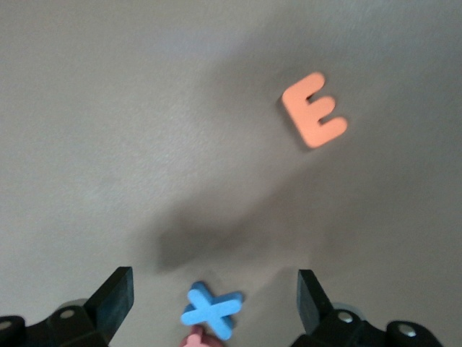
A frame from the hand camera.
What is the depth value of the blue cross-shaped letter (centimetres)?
16.3 centimetres
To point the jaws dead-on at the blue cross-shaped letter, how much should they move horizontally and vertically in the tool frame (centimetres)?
0.5 centimetres left, then 1.5 centimetres down
